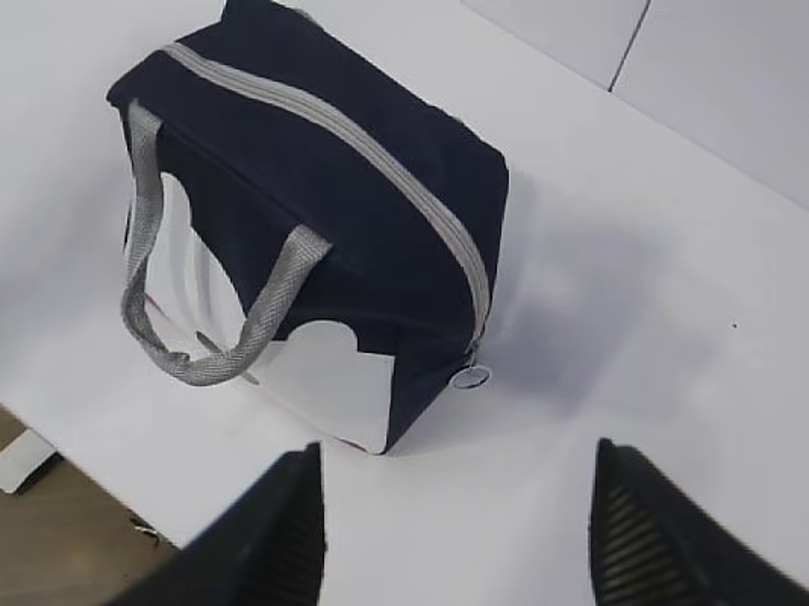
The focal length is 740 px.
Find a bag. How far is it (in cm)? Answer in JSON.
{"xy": [317, 212], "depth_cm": 34.9}
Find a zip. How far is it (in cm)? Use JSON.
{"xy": [259, 90], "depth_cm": 39.1}
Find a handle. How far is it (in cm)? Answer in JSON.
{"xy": [303, 249], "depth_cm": 34.7}
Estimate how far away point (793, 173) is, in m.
0.704
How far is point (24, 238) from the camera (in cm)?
55.9
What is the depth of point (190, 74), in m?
0.405
